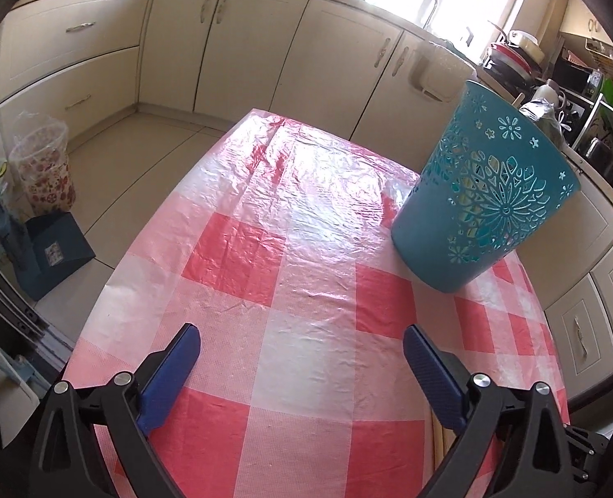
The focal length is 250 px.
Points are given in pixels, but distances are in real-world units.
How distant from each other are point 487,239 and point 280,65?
39.97 inches

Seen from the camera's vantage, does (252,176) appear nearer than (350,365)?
No

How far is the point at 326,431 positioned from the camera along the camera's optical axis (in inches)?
4.08

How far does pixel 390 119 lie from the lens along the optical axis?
2.981 ft

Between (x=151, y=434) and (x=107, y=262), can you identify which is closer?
(x=151, y=434)

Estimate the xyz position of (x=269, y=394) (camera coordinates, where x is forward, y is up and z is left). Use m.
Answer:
(0.108, -0.071, 0.018)

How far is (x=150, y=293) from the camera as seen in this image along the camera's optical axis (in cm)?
11.5

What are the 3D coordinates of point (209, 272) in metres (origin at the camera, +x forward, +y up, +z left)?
(0.139, -0.013, 0.056)

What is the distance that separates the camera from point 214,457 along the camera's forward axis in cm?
7.7

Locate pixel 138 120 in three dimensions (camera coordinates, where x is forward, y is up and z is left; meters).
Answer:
(0.954, 0.664, 0.851)

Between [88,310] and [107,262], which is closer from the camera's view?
[88,310]

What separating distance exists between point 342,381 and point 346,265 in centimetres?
8.4

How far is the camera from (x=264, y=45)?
75.5cm

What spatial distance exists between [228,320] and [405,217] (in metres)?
0.169

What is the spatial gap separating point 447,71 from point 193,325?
3.236ft

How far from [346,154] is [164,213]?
237 mm

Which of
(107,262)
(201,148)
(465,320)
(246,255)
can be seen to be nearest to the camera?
(246,255)

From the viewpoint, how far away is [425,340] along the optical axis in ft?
0.302

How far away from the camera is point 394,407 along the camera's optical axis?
0.123 meters

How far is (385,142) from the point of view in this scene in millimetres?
989

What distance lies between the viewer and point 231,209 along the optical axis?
0.175 meters

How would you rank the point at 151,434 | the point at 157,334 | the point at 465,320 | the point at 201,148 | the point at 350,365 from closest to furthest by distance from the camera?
the point at 151,434 → the point at 157,334 → the point at 350,365 → the point at 465,320 → the point at 201,148

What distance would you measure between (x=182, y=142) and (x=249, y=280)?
105.7 cm
